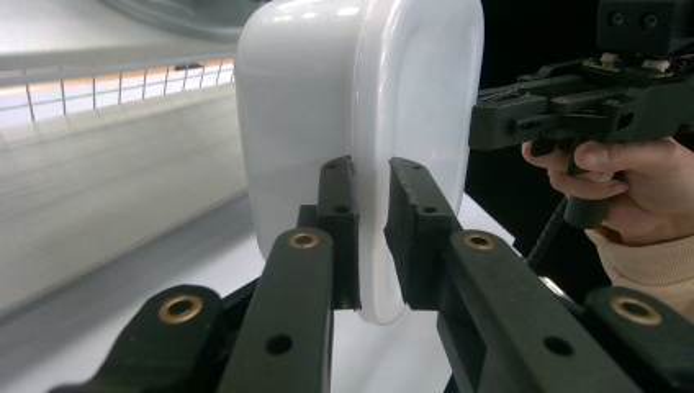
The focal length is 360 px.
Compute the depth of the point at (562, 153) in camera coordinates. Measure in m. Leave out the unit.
0.219
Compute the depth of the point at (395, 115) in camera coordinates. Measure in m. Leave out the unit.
0.120
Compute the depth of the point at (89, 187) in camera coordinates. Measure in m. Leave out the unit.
0.305
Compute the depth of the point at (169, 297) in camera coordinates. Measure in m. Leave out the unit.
0.061
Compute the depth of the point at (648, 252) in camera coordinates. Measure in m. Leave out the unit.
0.237
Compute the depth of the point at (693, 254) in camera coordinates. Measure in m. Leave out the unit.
0.228
